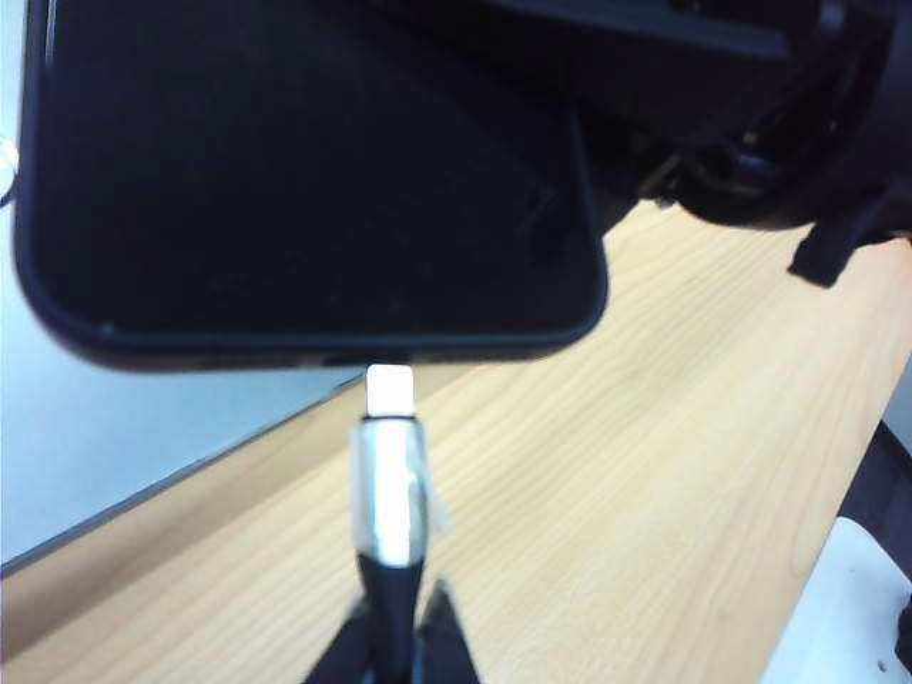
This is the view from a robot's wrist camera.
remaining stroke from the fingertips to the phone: 19 millimetres
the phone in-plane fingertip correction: Left by 18 millimetres, then up by 57 millimetres
